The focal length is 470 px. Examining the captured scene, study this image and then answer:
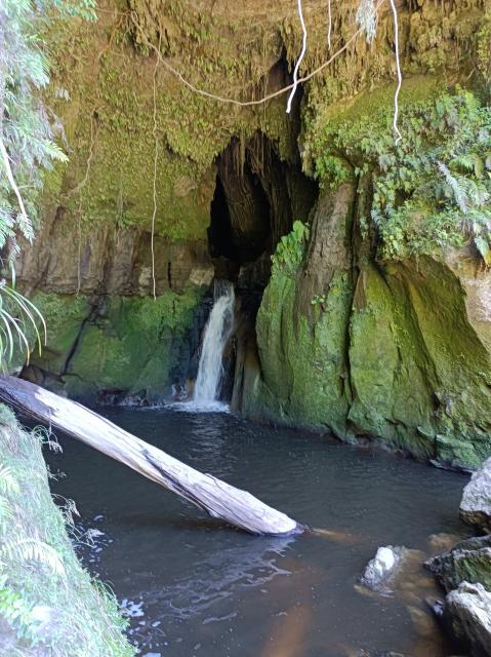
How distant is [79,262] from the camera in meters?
11.2

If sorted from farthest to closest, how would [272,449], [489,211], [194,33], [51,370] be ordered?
[51,370] > [194,33] > [272,449] > [489,211]

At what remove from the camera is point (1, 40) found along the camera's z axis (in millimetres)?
2576

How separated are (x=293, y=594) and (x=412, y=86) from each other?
26.7ft

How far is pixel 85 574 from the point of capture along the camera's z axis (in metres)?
2.99

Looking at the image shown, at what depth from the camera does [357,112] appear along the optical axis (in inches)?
346

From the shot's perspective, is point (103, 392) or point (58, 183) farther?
point (103, 392)

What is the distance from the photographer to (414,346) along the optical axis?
7.45m

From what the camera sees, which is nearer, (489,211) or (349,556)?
(349,556)

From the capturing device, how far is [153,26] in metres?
9.20

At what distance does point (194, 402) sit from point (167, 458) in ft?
24.4

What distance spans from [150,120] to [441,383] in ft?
27.4

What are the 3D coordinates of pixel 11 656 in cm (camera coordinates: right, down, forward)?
(-79, 111, 158)

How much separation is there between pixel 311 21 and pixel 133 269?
22.8 ft

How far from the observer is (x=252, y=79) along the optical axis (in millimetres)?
10375

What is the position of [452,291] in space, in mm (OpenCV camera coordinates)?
(2985, -539, 6727)

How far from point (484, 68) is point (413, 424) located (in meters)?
5.67

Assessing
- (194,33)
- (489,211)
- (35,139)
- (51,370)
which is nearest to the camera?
(35,139)

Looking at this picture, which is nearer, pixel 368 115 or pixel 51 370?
pixel 368 115

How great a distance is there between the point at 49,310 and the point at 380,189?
7889 millimetres

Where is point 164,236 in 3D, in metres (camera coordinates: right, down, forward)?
(-2.21, -2.50, 12.73)

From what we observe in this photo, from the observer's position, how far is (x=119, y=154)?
35.3ft

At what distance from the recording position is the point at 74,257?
1122 centimetres
